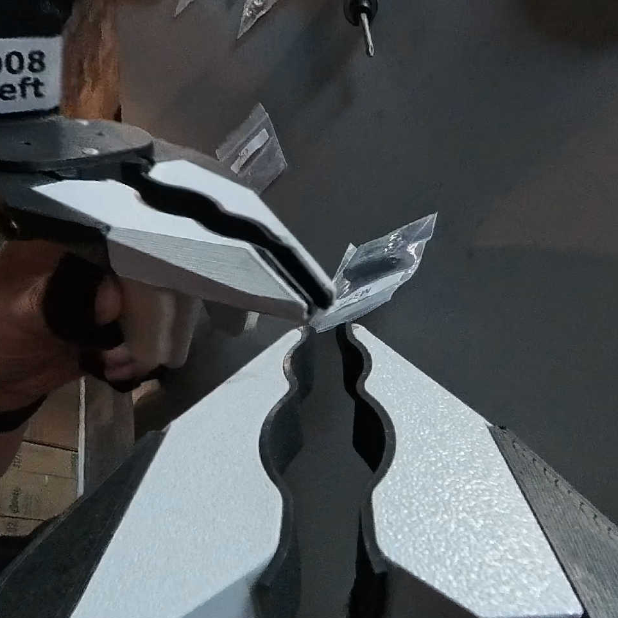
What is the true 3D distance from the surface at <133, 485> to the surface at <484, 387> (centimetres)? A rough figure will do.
approx. 10 cm
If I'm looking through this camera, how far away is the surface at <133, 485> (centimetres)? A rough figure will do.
approx. 8 cm
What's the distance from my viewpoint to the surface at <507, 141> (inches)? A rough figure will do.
approx. 7 in
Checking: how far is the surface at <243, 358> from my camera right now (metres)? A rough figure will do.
approx. 0.23 m
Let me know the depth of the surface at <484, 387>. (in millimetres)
approx. 146 mm
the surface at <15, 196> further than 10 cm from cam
yes
